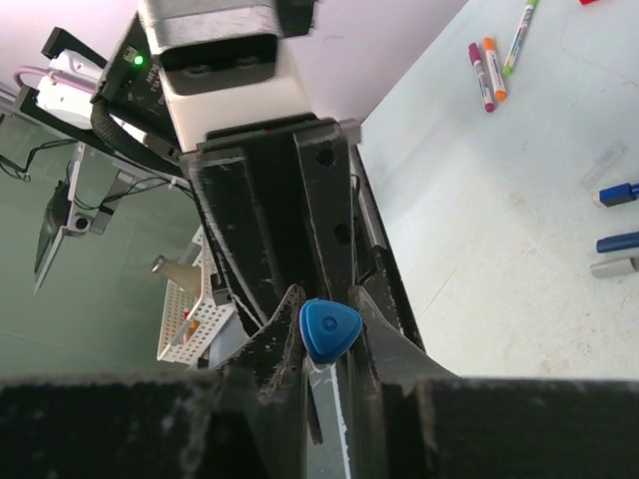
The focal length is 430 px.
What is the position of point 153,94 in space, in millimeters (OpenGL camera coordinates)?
(-85, 75, -223)

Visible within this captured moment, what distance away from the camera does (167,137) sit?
238mm

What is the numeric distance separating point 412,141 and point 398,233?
155 mm

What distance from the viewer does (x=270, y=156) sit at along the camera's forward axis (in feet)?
0.568

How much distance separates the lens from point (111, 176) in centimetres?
89.6

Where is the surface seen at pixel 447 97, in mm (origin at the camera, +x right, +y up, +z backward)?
(185, 206, -614)

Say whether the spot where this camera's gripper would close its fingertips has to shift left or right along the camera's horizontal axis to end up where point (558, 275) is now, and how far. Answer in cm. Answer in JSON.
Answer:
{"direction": "right", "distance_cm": 20.8}

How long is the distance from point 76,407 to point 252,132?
0.153 meters

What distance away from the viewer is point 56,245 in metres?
0.807

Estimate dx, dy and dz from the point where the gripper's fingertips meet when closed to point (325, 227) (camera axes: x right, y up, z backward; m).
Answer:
(-0.001, 0.023, -0.029)

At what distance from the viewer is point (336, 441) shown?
0.510 m

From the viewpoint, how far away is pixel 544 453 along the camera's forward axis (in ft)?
0.099

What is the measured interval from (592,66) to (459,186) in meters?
0.182

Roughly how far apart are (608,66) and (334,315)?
0.460m

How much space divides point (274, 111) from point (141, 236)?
1.206 meters

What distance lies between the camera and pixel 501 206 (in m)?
0.454

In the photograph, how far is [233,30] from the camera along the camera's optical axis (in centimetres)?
14.4

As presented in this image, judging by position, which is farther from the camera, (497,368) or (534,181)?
(534,181)

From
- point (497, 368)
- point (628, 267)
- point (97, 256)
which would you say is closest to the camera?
point (628, 267)

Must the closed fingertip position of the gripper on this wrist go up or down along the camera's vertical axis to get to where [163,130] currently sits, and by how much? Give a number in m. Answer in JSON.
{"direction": "up", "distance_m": 0.077}

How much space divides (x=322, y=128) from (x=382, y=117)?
0.608m

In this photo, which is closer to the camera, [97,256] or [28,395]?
[28,395]

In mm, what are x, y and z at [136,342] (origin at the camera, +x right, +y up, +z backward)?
(-600, -339, -1421)

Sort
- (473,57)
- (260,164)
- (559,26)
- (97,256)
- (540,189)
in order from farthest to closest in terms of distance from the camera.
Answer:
(97,256) > (473,57) > (559,26) > (540,189) > (260,164)

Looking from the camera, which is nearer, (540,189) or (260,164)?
(260,164)

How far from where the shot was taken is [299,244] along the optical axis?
0.182m

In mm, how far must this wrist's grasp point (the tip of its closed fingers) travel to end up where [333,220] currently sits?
40
